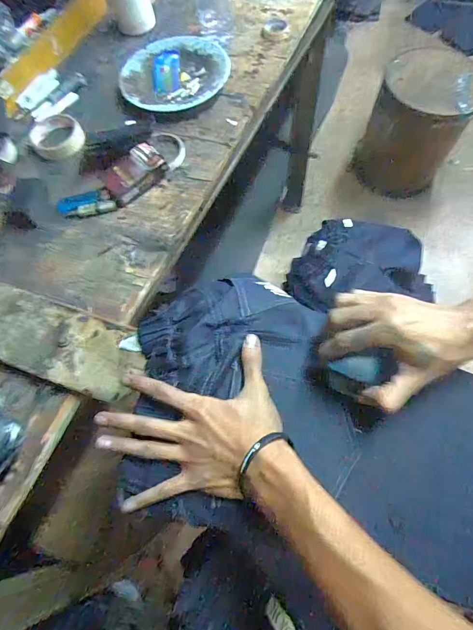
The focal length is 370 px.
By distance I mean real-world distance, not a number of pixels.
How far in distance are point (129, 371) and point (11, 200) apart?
362mm

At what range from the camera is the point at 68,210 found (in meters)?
0.56

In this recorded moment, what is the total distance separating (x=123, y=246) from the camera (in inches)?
20.94

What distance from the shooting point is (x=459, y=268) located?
5.062 ft

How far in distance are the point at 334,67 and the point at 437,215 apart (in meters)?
0.87

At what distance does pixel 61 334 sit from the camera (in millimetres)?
448

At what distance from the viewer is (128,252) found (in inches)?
20.77

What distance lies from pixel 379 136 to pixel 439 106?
0.740ft

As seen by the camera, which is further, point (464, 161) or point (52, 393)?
point (464, 161)

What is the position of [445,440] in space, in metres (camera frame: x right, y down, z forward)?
(0.222, 0.133, 0.387)

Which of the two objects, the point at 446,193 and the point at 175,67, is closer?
the point at 175,67

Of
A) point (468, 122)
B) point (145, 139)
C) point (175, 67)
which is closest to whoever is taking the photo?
point (145, 139)

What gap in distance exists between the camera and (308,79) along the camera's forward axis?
1.66 m

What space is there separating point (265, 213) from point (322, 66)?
682 mm

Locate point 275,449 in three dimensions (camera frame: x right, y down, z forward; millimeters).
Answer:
(35, 119, 324)

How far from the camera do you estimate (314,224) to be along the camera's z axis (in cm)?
172.9

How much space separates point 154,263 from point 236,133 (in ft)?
0.91

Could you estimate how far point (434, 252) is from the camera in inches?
60.83

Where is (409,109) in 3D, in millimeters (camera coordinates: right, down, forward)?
(656, -781, 1385)

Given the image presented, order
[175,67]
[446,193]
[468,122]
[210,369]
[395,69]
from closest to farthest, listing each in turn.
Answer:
[210,369], [175,67], [395,69], [468,122], [446,193]

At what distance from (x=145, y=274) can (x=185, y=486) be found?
11.12 inches

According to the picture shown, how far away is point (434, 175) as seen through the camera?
171.2cm

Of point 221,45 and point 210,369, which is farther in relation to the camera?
point 221,45
